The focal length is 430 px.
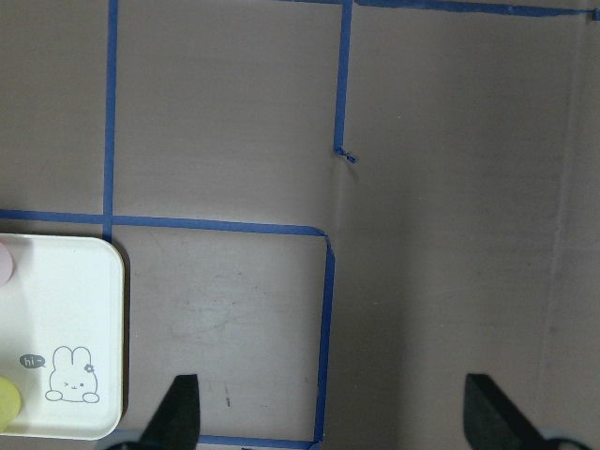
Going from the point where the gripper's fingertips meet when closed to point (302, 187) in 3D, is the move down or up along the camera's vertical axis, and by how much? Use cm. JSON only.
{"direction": "up", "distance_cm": 9.8}

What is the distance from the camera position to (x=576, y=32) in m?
0.440

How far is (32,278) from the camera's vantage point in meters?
0.462

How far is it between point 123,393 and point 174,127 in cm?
29.5

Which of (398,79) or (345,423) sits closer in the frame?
(398,79)

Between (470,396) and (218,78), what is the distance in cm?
39.3

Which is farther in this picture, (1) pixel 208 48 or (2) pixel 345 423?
(2) pixel 345 423

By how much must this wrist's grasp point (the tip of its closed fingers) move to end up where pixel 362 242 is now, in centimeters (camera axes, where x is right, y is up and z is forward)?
(5.0, 3.9, 29.9)

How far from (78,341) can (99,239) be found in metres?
0.116

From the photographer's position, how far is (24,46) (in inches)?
17.43

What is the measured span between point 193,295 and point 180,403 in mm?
352

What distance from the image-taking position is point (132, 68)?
445mm

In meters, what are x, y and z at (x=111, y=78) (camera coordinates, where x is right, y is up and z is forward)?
(-0.198, 0.150, 0.445)

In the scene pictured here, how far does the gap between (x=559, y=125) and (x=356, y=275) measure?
262mm

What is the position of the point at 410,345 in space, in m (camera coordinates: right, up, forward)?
(0.115, -0.131, 0.470)

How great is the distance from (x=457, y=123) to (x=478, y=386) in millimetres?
364

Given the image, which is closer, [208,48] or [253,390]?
[208,48]

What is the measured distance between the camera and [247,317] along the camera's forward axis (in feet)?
1.534

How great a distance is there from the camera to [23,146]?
45.2 centimetres

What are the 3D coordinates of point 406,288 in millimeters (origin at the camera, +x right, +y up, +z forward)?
(110, -68, 464)

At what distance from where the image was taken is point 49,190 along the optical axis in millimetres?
456

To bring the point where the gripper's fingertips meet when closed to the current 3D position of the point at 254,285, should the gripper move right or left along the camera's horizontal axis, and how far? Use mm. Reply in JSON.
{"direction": "left", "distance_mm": 65}

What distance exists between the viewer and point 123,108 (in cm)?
44.8

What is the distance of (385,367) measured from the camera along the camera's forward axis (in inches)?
18.59

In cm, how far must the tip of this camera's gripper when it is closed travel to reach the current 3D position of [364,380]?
33.7
